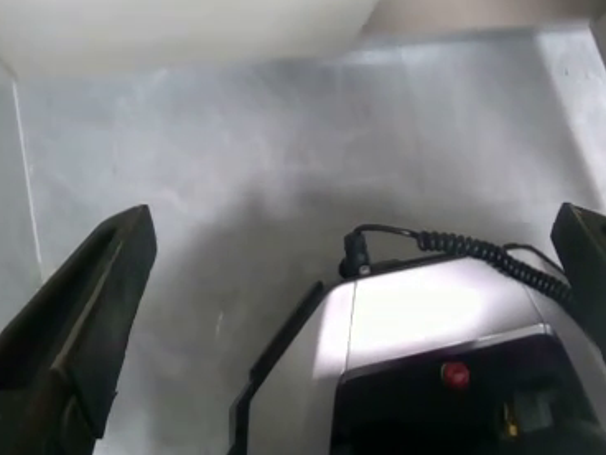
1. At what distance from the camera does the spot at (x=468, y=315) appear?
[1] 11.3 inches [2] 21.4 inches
2
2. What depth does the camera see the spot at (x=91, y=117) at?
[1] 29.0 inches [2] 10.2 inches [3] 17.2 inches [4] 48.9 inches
1
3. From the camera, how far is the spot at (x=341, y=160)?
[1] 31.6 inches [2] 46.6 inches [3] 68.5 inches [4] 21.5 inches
1
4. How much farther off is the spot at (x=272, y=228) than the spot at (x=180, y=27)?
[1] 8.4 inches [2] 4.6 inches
1
